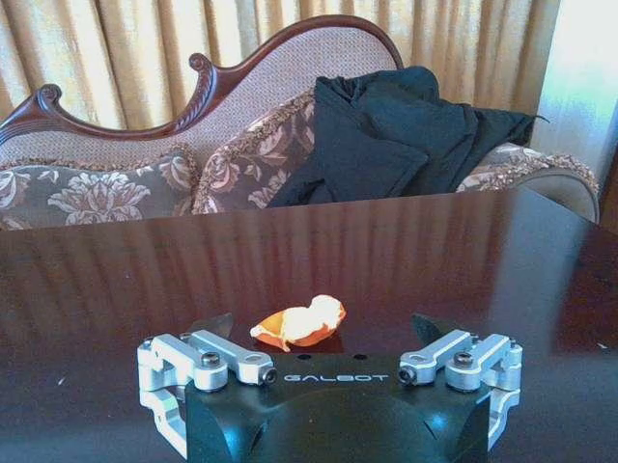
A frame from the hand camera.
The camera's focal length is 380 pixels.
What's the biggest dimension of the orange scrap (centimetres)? 5.4
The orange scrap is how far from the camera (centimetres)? 22.3
